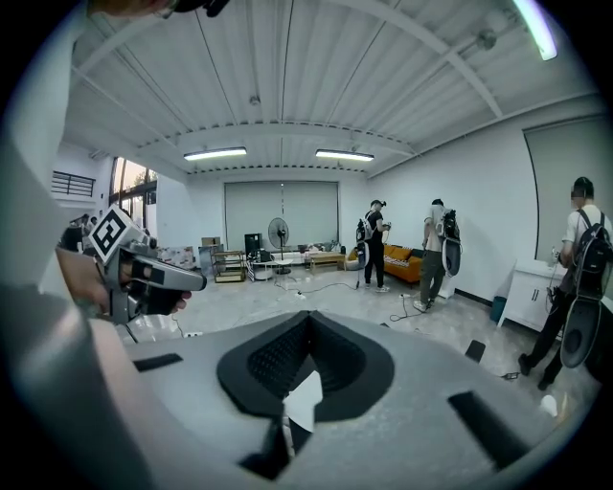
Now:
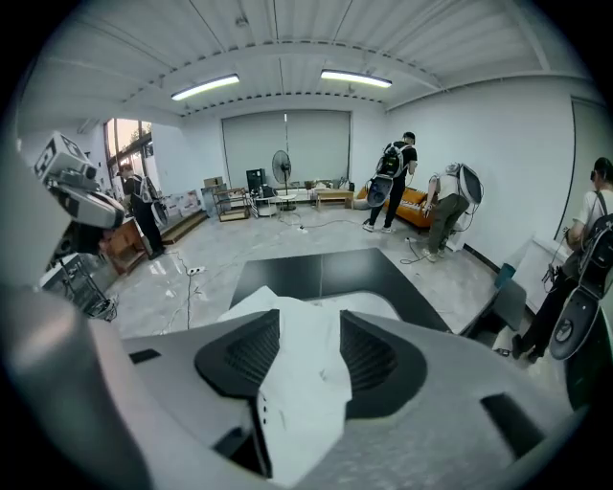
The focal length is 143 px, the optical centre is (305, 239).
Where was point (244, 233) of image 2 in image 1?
[241, 298]
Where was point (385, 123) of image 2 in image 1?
[368, 190]
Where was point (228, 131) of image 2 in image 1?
[229, 195]
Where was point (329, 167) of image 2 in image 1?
[320, 233]
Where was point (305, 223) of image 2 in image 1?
[301, 288]
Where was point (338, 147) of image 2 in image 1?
[328, 214]
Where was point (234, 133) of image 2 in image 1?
[235, 198]
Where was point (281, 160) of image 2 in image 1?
[277, 226]
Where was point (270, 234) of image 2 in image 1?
[268, 300]
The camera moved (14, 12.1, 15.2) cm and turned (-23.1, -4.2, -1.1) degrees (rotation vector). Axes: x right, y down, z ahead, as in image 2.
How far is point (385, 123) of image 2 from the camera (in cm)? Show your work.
Same point in image 1: (368, 190)
Lens distortion: too large to triangulate
Depth by eye ≈ 311.6 cm
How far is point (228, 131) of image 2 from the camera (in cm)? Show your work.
Same point in image 1: (229, 195)
Lens distortion: too large to triangulate
Depth by eye ≈ 317.6 cm
